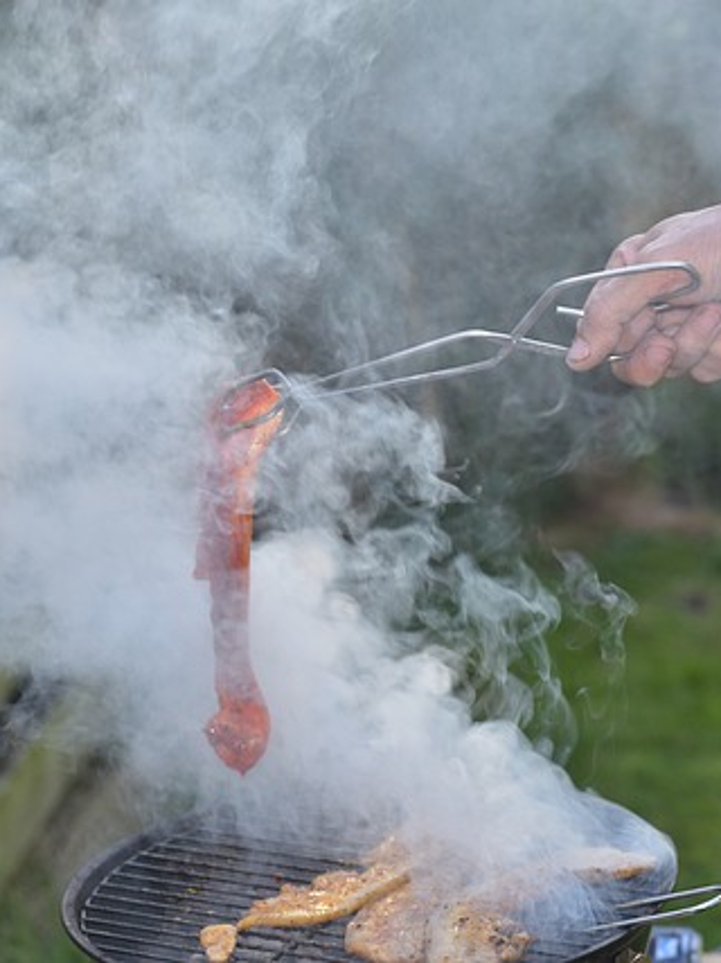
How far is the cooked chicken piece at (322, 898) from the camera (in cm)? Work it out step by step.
Endpoints: (236, 925), (408, 875)
True span ≈ 30.3 cm
Apparent span = √((408 − 236)² + (925 − 875)²) = 179 px
Focal length ≈ 1640 px
Distance from the camera = focal length × true span / apparent span = 1640 × 30.3 / 179 = 277.6 cm
